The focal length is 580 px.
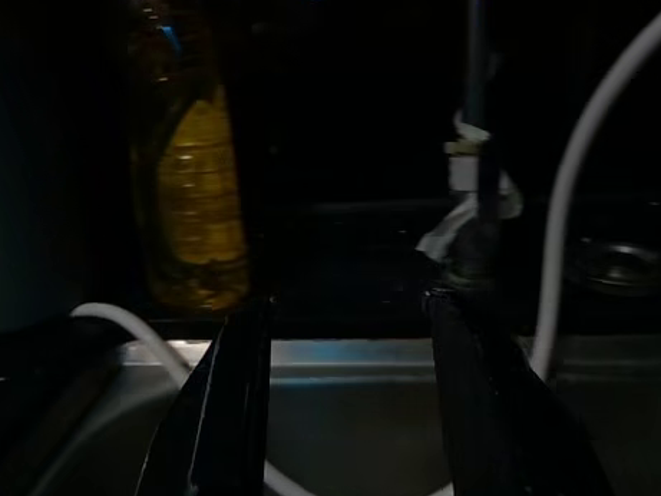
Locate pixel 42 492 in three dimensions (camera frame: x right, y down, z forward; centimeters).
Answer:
(-16.2, 13.7, 32.4)

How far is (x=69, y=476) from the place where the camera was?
342mm

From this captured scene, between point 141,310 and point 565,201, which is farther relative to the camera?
point 141,310

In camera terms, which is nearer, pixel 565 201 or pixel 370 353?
pixel 565 201

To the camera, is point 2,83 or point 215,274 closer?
point 2,83

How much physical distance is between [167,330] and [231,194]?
0.370 feet

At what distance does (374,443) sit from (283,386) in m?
0.07

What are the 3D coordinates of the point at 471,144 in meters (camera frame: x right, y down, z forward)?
(0.094, -0.071, 0.392)

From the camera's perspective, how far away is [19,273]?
1.332 ft

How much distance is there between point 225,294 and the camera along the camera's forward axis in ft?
1.47

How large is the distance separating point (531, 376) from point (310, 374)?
0.33 m

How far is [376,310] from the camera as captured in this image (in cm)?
42.8

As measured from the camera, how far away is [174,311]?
0.45 metres

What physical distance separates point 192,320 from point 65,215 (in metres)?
0.12

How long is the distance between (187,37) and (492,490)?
1.207ft

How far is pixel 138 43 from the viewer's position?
379 mm

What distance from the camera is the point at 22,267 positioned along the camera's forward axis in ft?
1.33

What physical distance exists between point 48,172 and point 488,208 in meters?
0.30

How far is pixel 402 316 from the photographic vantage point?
42.1 centimetres

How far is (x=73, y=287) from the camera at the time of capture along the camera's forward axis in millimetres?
437

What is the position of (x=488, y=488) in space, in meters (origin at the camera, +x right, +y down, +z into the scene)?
(0.020, 0.030, 0.076)
